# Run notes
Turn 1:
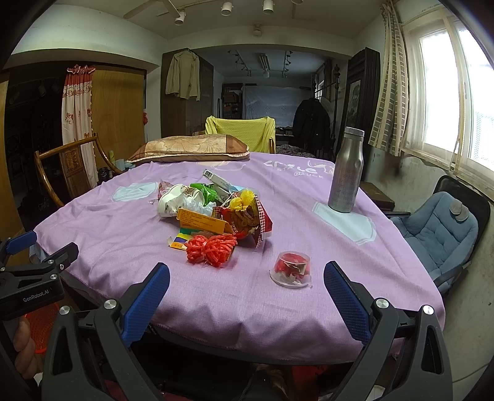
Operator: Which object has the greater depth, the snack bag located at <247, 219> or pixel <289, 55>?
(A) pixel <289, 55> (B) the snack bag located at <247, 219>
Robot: (A)
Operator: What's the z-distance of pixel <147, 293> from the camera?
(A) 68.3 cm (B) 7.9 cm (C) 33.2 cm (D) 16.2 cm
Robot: (B)
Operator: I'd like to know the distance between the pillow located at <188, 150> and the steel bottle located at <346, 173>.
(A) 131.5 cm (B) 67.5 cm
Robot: (B)
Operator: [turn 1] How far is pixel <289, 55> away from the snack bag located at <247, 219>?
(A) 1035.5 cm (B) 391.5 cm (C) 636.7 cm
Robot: (B)
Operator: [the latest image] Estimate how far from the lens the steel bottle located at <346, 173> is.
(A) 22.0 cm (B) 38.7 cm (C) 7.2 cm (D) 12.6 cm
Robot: (B)
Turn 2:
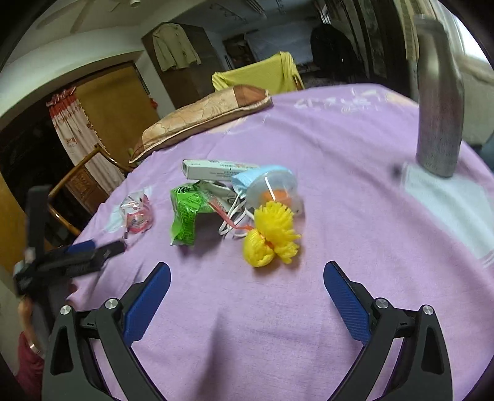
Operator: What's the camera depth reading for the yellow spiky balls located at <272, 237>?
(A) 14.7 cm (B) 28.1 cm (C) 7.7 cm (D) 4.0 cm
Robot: (A)
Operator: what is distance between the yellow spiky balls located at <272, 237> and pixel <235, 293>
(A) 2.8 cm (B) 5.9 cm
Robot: (B)
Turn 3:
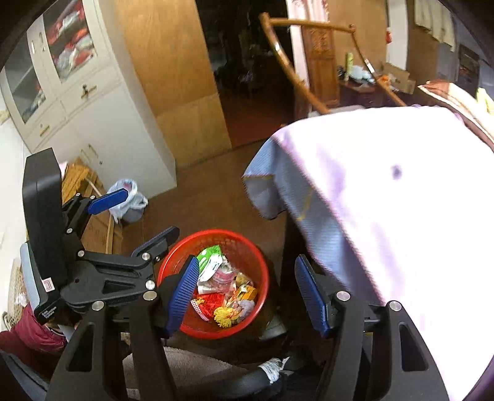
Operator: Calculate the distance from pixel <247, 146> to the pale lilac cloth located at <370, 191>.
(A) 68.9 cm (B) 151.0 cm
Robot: (B)
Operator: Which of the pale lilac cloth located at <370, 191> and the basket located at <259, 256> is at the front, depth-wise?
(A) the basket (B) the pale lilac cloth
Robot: (B)
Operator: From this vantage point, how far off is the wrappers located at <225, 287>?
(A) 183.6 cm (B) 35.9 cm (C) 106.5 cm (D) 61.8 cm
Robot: (B)
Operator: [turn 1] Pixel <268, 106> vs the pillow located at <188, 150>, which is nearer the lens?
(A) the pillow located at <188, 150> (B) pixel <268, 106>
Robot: (A)
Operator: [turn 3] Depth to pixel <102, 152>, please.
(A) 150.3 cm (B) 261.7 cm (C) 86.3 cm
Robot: (C)
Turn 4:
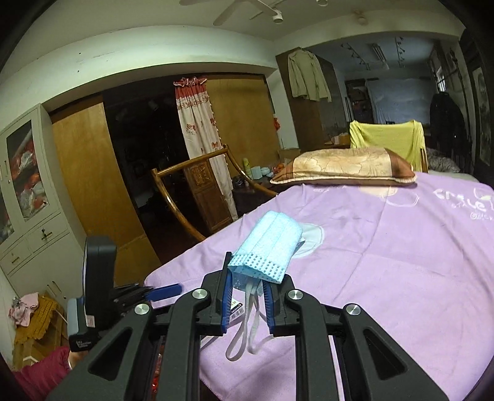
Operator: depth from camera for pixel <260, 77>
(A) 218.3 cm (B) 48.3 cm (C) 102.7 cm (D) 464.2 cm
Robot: (A)
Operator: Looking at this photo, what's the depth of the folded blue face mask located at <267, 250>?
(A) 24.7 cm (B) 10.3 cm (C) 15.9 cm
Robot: (B)
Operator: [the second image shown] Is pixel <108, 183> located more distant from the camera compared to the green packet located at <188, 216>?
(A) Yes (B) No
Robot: (A)
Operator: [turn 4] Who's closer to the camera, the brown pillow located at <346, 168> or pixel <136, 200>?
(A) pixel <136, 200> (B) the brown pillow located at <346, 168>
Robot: (B)
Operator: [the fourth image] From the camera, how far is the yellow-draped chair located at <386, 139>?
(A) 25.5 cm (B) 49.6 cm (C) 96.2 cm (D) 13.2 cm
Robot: (C)
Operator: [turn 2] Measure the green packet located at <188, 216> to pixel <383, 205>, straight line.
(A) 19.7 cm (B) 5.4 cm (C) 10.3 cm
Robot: (A)
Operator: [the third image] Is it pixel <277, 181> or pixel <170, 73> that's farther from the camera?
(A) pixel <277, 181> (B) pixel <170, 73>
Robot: (B)
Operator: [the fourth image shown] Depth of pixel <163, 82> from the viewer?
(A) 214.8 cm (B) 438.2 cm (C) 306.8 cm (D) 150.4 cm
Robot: (D)
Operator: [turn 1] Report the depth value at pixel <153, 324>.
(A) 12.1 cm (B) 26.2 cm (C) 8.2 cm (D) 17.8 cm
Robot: (D)
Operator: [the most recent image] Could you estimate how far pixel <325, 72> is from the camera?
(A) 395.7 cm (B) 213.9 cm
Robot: (B)
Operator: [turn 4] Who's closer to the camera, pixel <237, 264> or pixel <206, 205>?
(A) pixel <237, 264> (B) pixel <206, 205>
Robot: (A)
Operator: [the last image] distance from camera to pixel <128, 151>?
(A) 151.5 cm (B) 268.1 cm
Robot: (B)
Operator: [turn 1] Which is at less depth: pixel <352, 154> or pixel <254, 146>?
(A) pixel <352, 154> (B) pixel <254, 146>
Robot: (A)
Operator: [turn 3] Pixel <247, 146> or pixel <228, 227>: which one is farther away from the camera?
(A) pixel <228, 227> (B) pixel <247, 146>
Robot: (B)
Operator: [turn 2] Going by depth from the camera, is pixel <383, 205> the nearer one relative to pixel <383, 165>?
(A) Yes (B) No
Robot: (A)
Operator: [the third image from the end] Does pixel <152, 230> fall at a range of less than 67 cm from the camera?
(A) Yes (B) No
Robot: (A)
